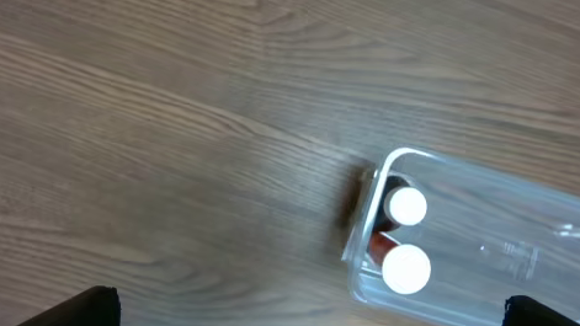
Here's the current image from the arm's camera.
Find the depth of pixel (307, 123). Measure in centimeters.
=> I'd say 41.9 centimeters.
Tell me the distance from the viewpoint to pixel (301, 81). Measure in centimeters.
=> Somewhere near 42.1 centimeters.
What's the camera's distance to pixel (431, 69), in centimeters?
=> It's 42.9 centimeters away.
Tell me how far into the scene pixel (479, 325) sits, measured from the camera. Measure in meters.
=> Close to 0.416 meters.
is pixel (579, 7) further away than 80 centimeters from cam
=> No.
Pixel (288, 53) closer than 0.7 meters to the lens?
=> Yes.
